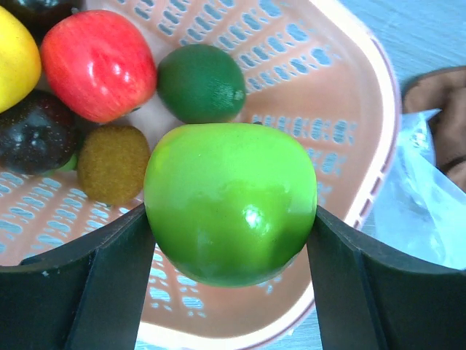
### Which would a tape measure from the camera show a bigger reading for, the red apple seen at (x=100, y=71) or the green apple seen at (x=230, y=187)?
the red apple

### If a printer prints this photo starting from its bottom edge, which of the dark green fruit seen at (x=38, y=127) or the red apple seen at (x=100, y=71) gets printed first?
the dark green fruit

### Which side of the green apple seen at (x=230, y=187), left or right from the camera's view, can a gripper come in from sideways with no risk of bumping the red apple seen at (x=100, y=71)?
right

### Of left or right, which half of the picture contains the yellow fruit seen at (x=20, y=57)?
left

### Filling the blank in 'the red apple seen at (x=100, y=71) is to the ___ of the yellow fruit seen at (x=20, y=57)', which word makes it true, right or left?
right

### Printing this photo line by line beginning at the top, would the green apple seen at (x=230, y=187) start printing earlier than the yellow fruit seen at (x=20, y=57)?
no

